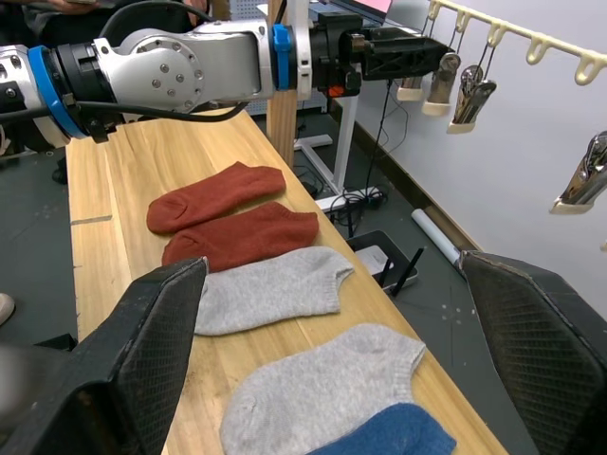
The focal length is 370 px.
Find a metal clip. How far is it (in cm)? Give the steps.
Position in the image: (443, 80)
Opposite edges: (433, 115), (454, 53)
Apparent span = √((454 - 433)² + (115 - 53)²) = 65 px
Actual span ≈ 5.2 cm
Distance from the camera = focal length × actual span / apparent span = 370 × 5.2 / 65 = 29.6 cm
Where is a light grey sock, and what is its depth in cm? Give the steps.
Position in the image: (308, 398)
Opposite edges: (221, 437), (424, 349)
Apparent span = √((424 - 221)² + (437 - 349)²) = 221 px
Actual span ≈ 18.4 cm
Distance from the camera = focal length × actual span / apparent span = 370 × 18.4 / 221 = 30.8 cm
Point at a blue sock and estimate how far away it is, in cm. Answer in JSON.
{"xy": [403, 430], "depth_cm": 28.3}
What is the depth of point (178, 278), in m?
0.08
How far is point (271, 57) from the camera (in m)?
0.28
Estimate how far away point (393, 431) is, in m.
0.28
